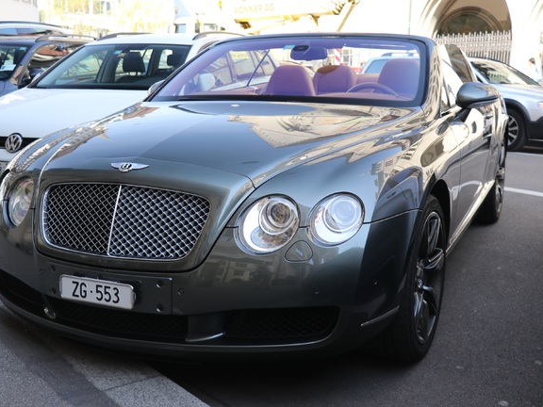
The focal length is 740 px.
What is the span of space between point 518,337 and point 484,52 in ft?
69.3

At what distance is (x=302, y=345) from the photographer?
2868mm

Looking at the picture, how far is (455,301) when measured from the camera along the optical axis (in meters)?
4.28

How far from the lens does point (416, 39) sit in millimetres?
4715

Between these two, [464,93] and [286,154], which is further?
[464,93]

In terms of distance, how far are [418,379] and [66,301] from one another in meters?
1.54

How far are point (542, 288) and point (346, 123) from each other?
72.3 inches

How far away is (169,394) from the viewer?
299 centimetres

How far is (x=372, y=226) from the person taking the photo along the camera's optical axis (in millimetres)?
2841

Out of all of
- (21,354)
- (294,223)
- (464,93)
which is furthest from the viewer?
(464,93)

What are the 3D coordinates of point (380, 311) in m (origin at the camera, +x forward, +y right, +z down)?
(2.90, 0.42, 0.42)

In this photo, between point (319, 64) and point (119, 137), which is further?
point (319, 64)

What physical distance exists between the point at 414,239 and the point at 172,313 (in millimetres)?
1019

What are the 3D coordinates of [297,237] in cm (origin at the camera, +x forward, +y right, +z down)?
(278, 10, 13)

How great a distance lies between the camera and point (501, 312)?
4.12 metres

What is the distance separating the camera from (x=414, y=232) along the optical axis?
3042 millimetres

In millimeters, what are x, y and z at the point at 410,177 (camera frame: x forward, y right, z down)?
(3160, 591, -110)

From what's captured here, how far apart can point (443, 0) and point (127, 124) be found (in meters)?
25.2

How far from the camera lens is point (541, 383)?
319 centimetres

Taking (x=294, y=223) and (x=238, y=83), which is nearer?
(x=294, y=223)

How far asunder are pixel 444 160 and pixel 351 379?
121 cm

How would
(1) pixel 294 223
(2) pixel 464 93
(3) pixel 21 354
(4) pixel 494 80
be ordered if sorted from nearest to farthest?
(1) pixel 294 223 < (3) pixel 21 354 < (2) pixel 464 93 < (4) pixel 494 80

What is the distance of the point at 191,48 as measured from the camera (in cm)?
766
